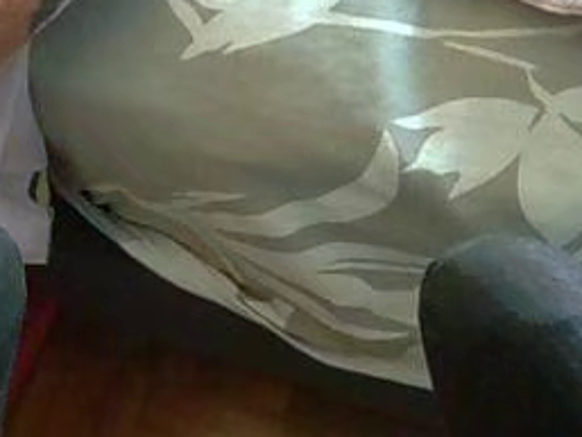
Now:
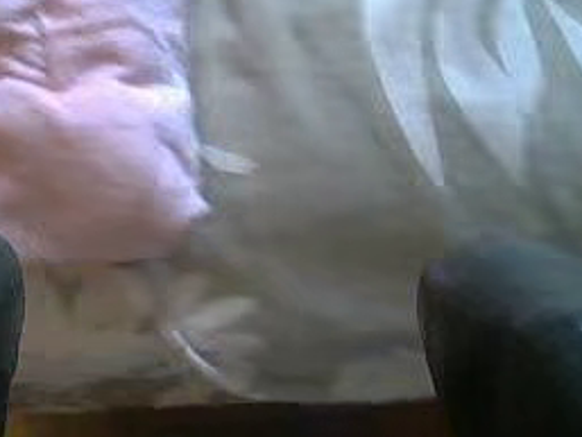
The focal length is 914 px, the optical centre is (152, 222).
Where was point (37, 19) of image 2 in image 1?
out of view
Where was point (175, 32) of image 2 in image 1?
out of view
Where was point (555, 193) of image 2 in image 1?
out of view
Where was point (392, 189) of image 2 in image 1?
out of view
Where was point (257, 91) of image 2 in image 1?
out of view
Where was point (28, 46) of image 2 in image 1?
out of view
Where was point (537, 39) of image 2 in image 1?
out of view
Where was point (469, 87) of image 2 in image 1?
out of view
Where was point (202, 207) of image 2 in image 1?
out of view
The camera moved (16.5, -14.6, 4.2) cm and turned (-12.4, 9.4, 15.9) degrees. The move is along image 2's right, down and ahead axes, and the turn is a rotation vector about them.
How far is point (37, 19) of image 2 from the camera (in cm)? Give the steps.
In image 1: out of view, so can't triangulate
Depth ~ 22.6 cm
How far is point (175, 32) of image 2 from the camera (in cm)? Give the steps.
In image 1: out of view, so can't triangulate
Depth ~ 24.1 cm
